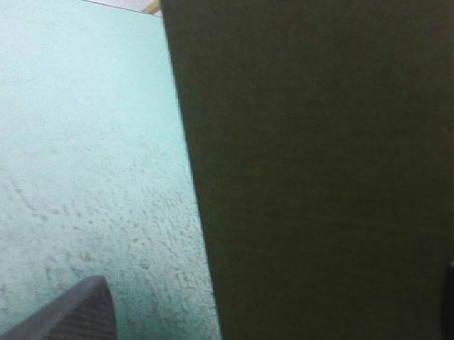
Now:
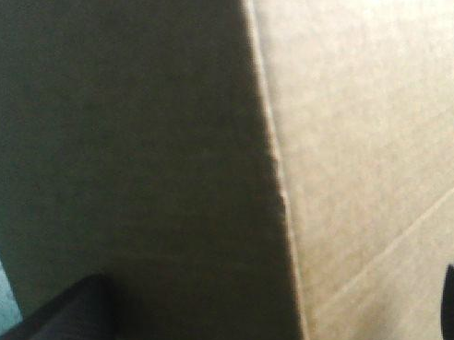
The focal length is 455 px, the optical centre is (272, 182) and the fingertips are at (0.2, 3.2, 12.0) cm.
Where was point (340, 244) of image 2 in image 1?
out of view
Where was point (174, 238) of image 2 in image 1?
[364, 207]
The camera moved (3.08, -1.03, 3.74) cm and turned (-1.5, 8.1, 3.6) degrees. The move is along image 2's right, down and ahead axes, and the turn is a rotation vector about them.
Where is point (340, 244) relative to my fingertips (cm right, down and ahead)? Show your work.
In image 1: out of view, so can't triangulate
Depth by eye ≈ 10.6 cm
Right of the camera = (x - centre x) · depth / focal length = (340 - 272) · 10.6 / 455 = 1.6 cm
Down from the camera = (y - centre y) · depth / focal length = (244 - 182) · 10.6 / 455 = 1.4 cm
Offset = (right, down, depth) - fingertips = (1.6, 1.4, 10.6) - (0.2, 3.2, 12.0) = (1.4, -1.8, -1.4) cm
Is that point where the fingertips would close? no
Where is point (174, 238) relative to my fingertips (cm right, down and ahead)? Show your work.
In image 1: (364, 207)
Lens distortion: small
Corrected for the turn = (364, 207) rotated by (1.5, -8.1, -3.6) degrees = (299, 191)
Parallax in x = 299 - 174 = 125 px
Pixels from centre = 299 - 272 = 27 px
Depth = (focal length · move right - pixels from centre · move ahead) / parallax = (455 · 3.08 - 27 · 3.74) / 125 = (1401.4 - 100.98) / 125 = 1300.42 / 125 = 10.4 cm
Right of the camera = (x - centre x) · depth / focal length = (174 - 272) · 10.4 / 455 = -2.2 cm
Down from the camera = (y - centre y) · depth / focal length = (238 - 182) · 10.4 / 455 = 1.3 cm
Offset = (right, down, depth) - fingertips = (-2.2, 1.3, 10.4) - (0.2, 3.2, 12.0) = (-2.4, -1.9, -1.6) cm
Is that point where the fingertips would close? no
